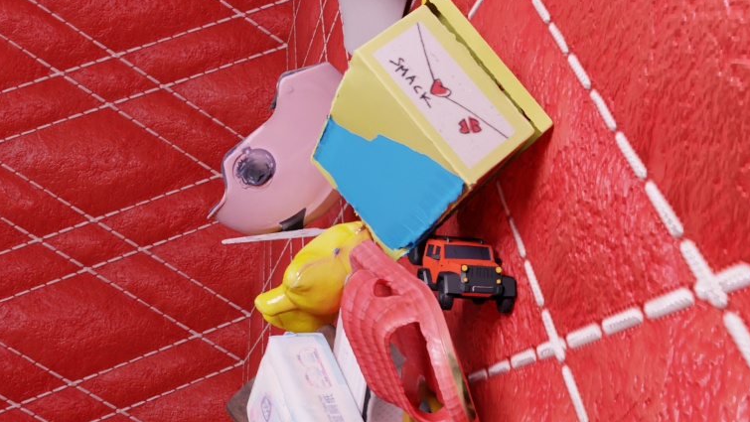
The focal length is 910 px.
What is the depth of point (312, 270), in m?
1.082
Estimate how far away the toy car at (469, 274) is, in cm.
64.6
